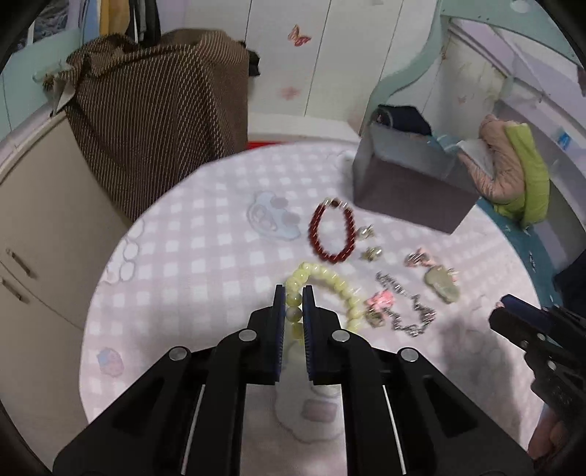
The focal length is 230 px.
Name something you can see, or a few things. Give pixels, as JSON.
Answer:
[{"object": "pale yellow-green bead bracelet", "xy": [341, 286]}, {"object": "cream cabinet", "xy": [48, 227]}]

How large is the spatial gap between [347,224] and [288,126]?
102.7cm

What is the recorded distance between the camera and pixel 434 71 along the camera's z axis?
932mm

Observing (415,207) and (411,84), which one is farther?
(411,84)

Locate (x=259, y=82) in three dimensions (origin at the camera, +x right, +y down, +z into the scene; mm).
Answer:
(-188, -842, 1022)

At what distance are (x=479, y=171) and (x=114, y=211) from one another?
1.832 meters

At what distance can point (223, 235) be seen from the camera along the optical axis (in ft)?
0.625

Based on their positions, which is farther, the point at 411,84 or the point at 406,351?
the point at 411,84

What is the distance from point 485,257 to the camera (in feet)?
0.725

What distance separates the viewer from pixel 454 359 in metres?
0.135

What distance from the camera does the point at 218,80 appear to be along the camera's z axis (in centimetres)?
47.3

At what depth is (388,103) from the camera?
113.3 cm

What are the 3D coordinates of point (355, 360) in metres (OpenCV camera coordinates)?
(0.020, 0.041, 0.064)

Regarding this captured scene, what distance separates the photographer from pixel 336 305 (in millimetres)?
162

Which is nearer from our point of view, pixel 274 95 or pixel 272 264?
pixel 272 264

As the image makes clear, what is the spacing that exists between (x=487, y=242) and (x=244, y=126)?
0.892m

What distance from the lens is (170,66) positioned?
0.344 meters

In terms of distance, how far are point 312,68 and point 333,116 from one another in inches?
13.43
